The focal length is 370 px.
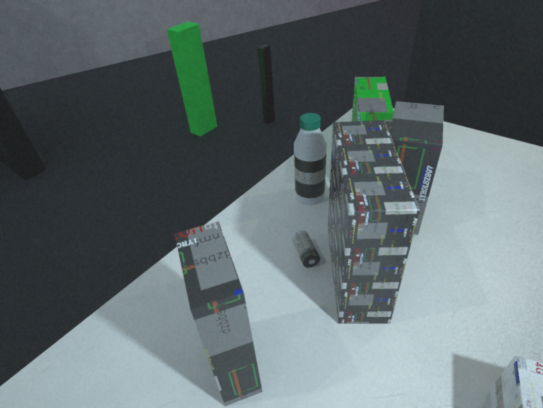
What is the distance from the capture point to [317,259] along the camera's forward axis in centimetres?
51.9

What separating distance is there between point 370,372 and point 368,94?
48.1 centimetres

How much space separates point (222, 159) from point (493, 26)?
141.0 centimetres

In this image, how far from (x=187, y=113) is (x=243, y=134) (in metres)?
0.346

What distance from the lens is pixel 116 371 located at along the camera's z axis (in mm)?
430

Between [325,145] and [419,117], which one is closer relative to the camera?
[419,117]

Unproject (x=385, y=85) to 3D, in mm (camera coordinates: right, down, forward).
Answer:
(216, -225, 712)

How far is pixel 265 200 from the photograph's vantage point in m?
0.642

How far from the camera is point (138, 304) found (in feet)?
1.636

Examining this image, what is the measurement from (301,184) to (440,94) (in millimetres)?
715

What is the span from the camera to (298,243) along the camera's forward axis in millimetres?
532

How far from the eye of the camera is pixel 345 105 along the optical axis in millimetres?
2441

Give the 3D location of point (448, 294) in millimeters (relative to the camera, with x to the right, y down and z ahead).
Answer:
(226, 116, 479)

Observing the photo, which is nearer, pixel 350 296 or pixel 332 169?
pixel 350 296

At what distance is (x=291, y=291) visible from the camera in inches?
19.62

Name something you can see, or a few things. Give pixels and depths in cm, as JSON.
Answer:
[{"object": "box", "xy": [219, 311], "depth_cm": 29.0}, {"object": "battery", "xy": [305, 249], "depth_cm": 51.9}, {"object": "bottle", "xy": [309, 161], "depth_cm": 56.8}]

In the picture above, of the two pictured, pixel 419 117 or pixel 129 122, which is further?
pixel 129 122

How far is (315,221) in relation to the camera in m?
0.596
